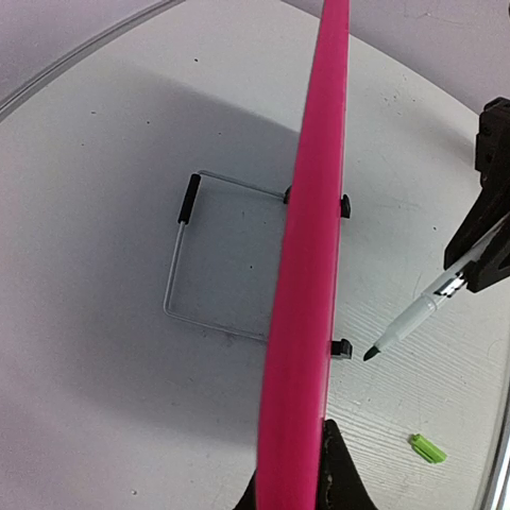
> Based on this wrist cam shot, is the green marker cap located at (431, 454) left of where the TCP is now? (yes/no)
no
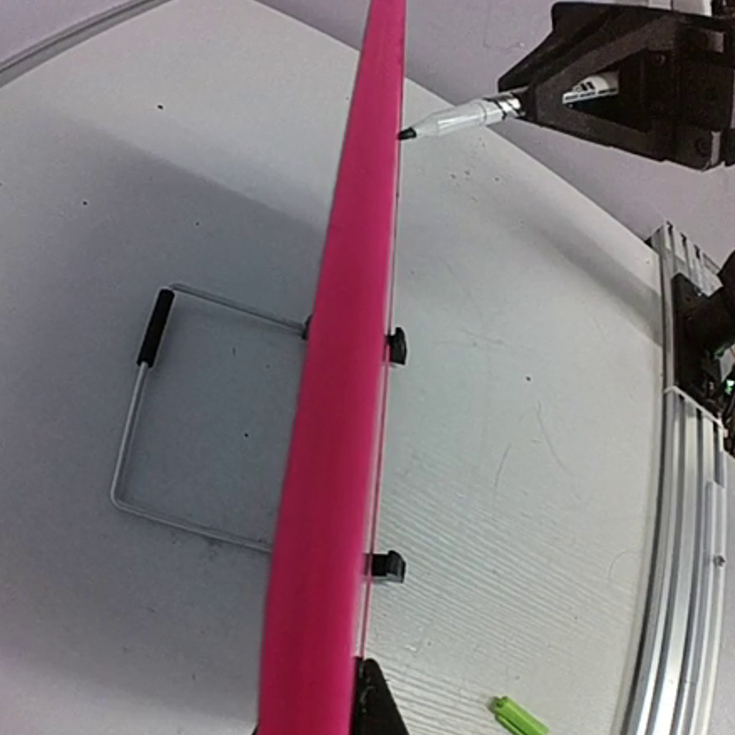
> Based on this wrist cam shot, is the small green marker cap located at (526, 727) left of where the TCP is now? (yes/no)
no
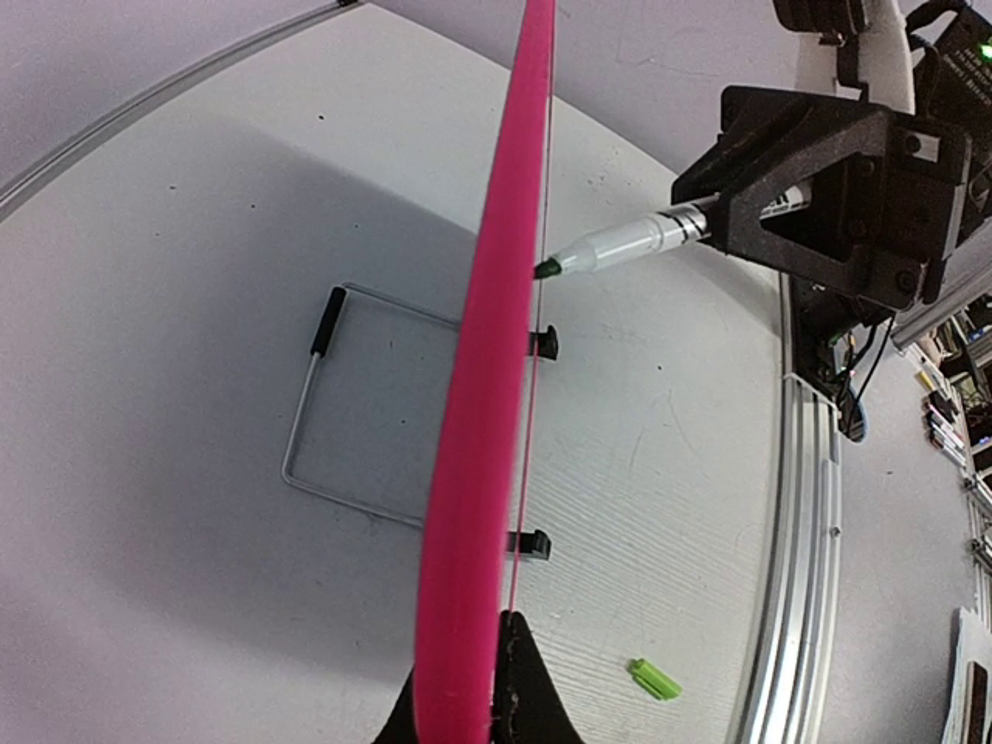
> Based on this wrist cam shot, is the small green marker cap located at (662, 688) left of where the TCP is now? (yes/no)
no
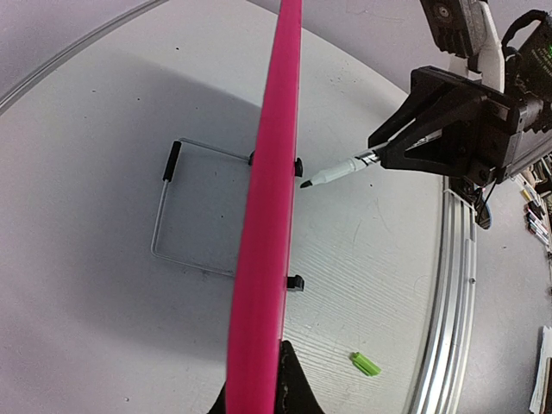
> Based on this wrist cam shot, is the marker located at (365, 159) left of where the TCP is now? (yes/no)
no
